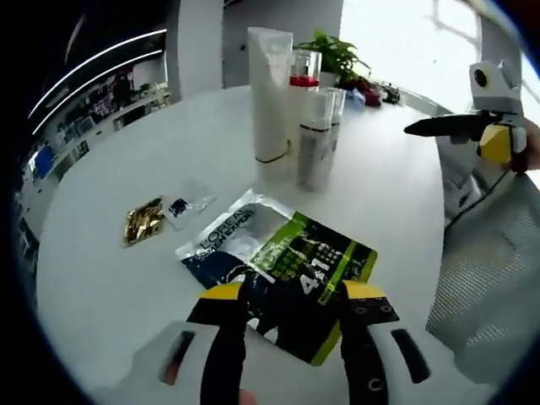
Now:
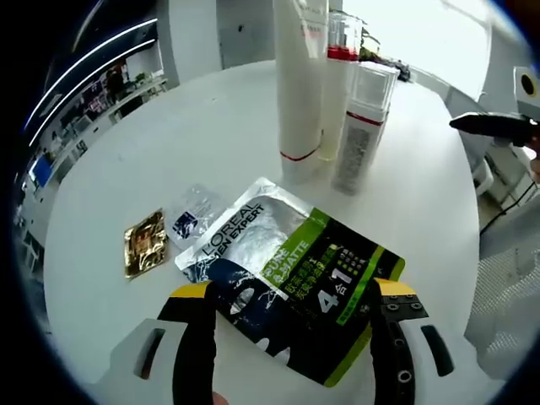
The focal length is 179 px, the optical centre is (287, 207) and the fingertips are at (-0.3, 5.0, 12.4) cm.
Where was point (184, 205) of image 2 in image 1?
[179, 193]
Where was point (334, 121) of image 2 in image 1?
[297, 133]
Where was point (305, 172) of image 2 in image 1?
[276, 173]
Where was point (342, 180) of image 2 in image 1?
[303, 179]
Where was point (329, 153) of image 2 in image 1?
[294, 158]
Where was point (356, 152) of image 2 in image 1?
[309, 153]
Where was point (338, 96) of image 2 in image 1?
[300, 114]
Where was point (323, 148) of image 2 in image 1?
[290, 154]
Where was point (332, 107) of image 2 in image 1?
[295, 122]
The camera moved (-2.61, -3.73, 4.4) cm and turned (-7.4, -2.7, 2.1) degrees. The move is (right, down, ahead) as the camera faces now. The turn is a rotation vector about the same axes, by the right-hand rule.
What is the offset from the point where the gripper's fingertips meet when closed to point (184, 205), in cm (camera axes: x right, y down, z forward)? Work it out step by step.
Match in image 1: (179, 193)
Lens distortion: significant, but it mostly cancels in the depth
Without the rotation = (179, 193) rotated by (7.4, 2.7, -2.1) degrees = (188, 174)
Parallax in y = 174 - 205 = -31 px
Pixels from centre = 174 - 207 = -33 px
Depth = (focal length · move down - pixels from centre · move ahead) / parallax = (179 · (-3.73) - (-33) · 4.4) / (-31) = (-667.67 - (-145.2)) / (-31) = -522.47 / (-31) = 16.9 cm
Right of the camera ≈ -11.1 cm
Down from the camera ≈ -0.2 cm
From the fingertips = (right, down, depth) - fingertips = (-11.1, -0.2, 16.9) - (-0.3, 5.0, 12.4) = (-10.8, -5.2, 4.5) cm
Between the fingers? no
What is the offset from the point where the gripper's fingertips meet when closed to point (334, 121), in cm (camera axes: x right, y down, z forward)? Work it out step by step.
Match in image 1: (297, 133)
Lens distortion: too large to triangulate
Estimated depth ≈ 16.2 cm
Right of the camera ≈ 4.8 cm
Down from the camera ≈ -8.7 cm
From the fingertips = (right, down, depth) - fingertips = (4.8, -8.7, 16.2) - (-0.3, 5.0, 12.4) = (5.1, -13.7, 3.8) cm
Between the fingers? no
